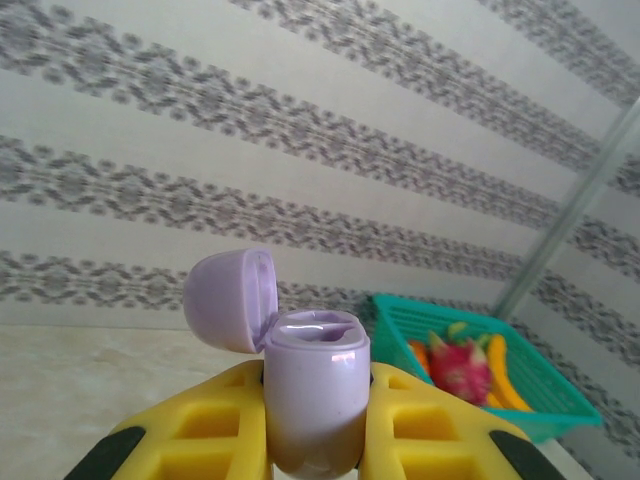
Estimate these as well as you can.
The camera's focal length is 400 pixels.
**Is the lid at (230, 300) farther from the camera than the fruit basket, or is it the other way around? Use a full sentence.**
Of the lid at (230, 300) and the fruit basket, the more remote from the camera is the fruit basket.

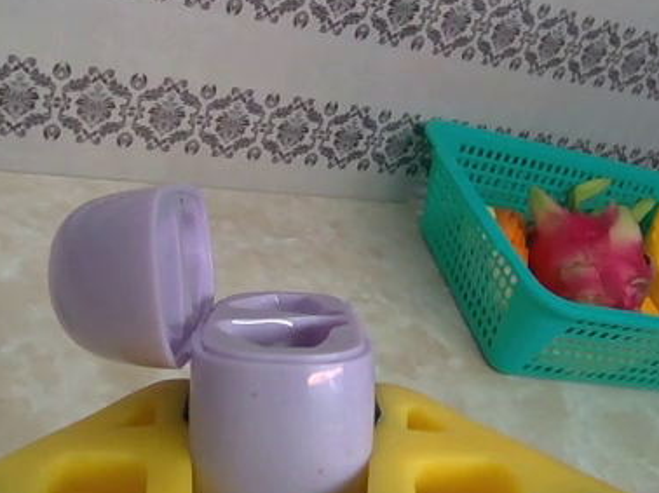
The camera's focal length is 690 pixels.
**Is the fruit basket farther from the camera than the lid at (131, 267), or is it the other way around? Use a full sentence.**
Of the fruit basket and the lid at (131, 267), the more remote from the camera is the fruit basket.

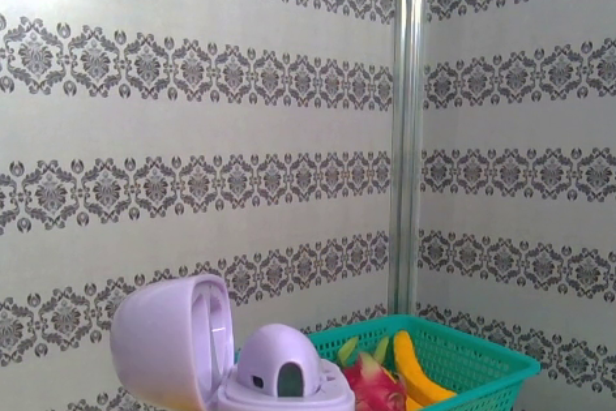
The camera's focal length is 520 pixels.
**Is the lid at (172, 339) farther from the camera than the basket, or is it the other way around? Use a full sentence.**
Of the lid at (172, 339) and the basket, the more remote from the camera is the basket.

